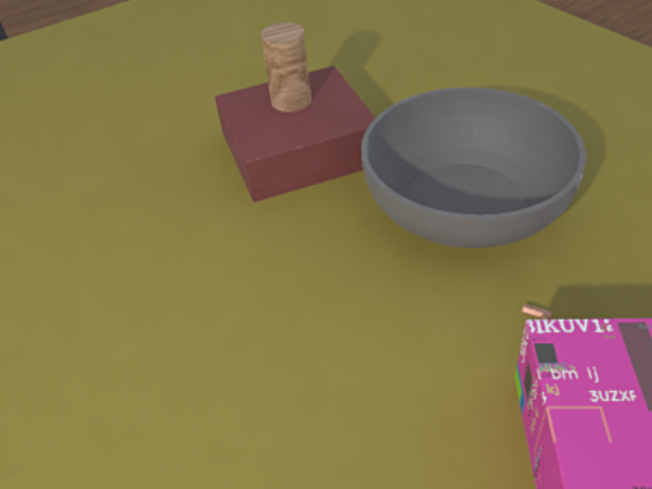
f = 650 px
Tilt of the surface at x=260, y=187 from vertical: 0°
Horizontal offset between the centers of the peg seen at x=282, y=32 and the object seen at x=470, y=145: 5.6 in
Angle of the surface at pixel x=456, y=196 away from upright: 90°
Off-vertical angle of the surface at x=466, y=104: 7°
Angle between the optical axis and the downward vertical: 46°
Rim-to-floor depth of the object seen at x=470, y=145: 1.7 in
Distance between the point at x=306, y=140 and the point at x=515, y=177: 5.5 in
